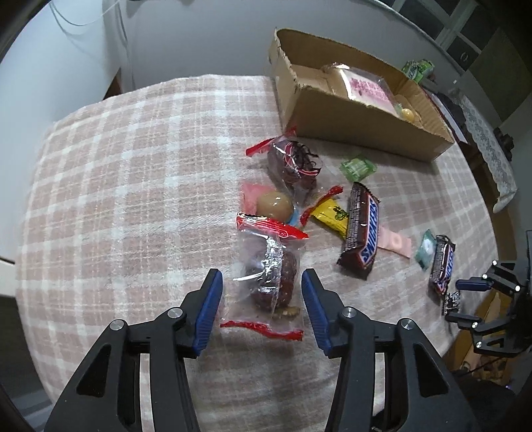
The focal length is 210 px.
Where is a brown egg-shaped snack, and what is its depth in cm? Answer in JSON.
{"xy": [274, 204], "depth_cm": 15.0}
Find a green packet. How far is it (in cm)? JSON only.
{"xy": [357, 168], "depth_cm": 19.2}
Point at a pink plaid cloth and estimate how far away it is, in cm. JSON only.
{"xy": [133, 201], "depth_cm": 14.7}
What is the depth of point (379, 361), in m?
0.13
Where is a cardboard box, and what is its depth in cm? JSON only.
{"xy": [309, 105], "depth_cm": 15.1}
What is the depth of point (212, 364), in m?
0.12
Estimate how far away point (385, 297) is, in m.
0.15
